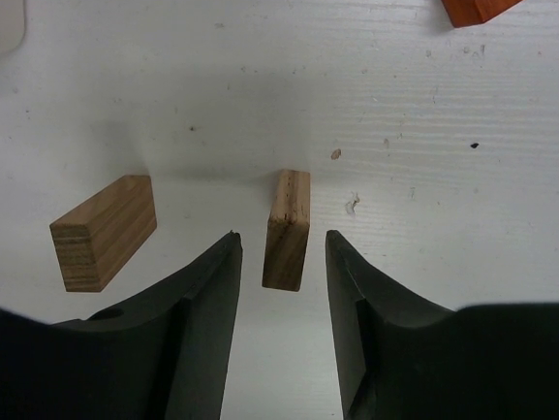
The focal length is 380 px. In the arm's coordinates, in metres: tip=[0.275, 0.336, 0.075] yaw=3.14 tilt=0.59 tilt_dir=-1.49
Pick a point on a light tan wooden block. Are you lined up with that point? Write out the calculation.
Light tan wooden block: pixel (99, 235)
Going straight down, the gripper lands at: (282, 239)
Gap right in the picture ≈ -0.070 m
Gap up in the picture ≈ 0.003 m
Picture right, in the arm's axes = (cos(yaw), sin(yaw)) = (cos(3.14), sin(3.14)) = (-1.000, 0.002)
Picture up, in the arm's axes = (-sin(yaw), cos(yaw)) = (-0.002, -1.000)
Move = gap right × picture right + gap up × picture up = -0.070 × (-1.000, 0.002) + 0.003 × (-0.002, -1.000) = (0.070, -0.003) m
Goal = tip + move = (0.275, 0.336) + (0.070, -0.003) = (0.345, 0.333) m
Distance to move = √(0.070² + (-0.003)²) = 0.070 m
Lined up (within 0.02 m)? 0.070 ≥ 0.02, so no
